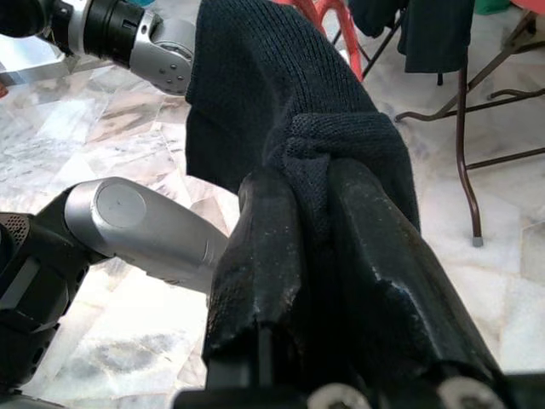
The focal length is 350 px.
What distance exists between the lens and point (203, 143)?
166 mm

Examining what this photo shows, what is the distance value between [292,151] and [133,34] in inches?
10.61

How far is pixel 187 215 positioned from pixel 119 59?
16.9cm

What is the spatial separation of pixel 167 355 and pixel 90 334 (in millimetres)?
237

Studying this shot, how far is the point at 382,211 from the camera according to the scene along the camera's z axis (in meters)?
0.07

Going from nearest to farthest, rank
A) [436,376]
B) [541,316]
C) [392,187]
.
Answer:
1. [436,376]
2. [392,187]
3. [541,316]

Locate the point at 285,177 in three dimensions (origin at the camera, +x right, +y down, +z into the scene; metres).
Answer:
(0.003, -0.005, 0.084)

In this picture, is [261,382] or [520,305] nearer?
[261,382]

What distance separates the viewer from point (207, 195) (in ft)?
3.55

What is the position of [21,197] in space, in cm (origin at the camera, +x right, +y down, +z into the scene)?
(-90.0, -1.0, 121.7)

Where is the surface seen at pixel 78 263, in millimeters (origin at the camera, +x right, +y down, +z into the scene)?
(-178, 58, 311)

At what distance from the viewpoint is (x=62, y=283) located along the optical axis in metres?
0.29

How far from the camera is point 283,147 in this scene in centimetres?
9.0

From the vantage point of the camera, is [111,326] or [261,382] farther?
[111,326]

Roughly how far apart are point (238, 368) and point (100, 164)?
4.520 feet

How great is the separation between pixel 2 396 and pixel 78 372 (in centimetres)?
77.9

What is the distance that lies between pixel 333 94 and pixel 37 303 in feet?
0.92

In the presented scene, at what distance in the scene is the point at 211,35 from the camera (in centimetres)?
11.1

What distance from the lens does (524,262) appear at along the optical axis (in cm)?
92.5

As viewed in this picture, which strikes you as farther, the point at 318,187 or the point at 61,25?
the point at 61,25

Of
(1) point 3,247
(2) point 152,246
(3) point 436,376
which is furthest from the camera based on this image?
(2) point 152,246

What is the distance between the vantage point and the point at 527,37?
77.7 cm

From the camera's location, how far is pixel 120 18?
285 mm
